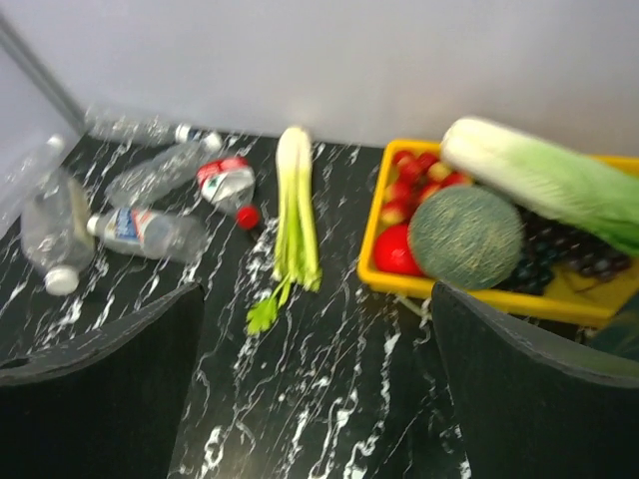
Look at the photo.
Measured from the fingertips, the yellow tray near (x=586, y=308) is 42 cm away.
